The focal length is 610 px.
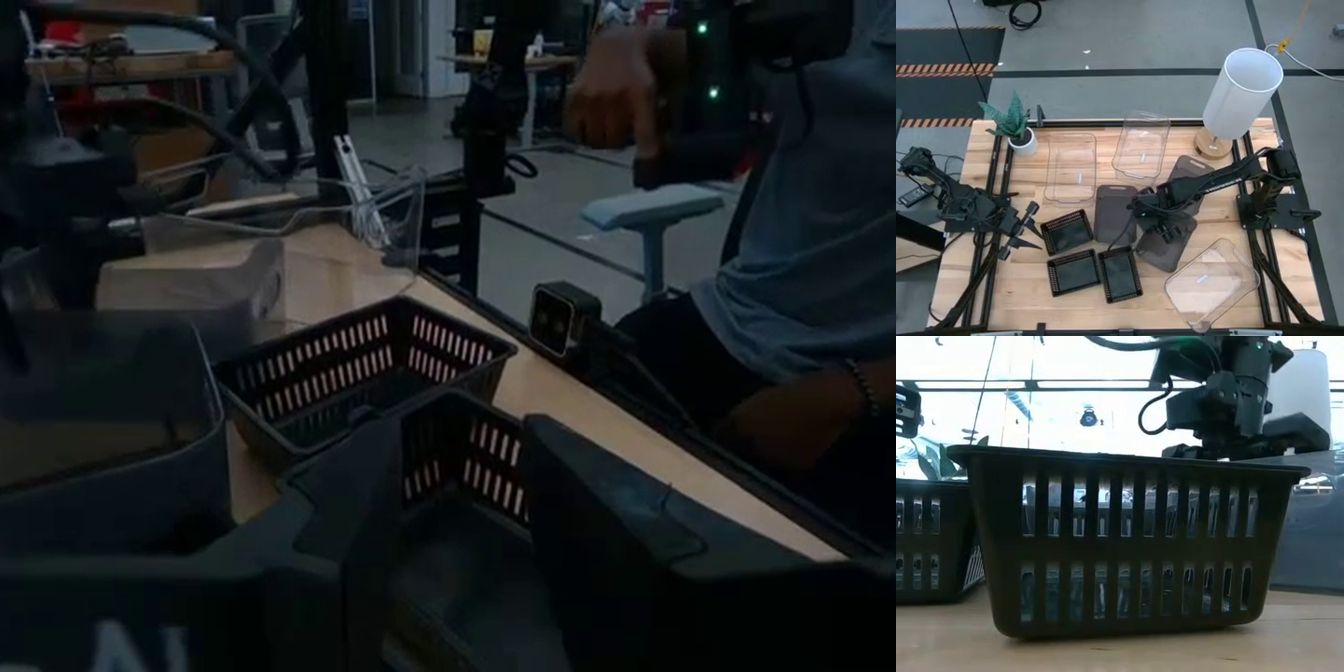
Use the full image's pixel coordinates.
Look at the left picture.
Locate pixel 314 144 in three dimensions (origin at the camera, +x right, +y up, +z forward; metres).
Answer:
(-0.172, 0.246, 0.770)

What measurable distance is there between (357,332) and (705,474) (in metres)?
0.23

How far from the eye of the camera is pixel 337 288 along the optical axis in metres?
0.59

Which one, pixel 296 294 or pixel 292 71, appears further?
pixel 292 71

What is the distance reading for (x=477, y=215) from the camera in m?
0.92

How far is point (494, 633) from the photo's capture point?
0.26 meters

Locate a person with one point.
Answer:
(824, 225)

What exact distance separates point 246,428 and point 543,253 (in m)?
2.89

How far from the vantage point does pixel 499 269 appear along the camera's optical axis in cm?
289.0

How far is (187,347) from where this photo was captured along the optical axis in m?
0.35

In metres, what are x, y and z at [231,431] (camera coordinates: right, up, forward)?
(-0.136, -0.060, 0.372)

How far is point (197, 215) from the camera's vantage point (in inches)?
29.41

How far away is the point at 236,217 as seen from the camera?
783 mm

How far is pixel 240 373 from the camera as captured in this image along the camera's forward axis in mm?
344

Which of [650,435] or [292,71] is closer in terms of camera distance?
[650,435]

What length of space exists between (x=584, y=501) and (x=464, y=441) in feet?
0.80

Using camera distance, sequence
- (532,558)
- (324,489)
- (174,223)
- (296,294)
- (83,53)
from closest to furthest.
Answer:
(324,489) → (532,558) → (296,294) → (174,223) → (83,53)

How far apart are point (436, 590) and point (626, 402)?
199 mm
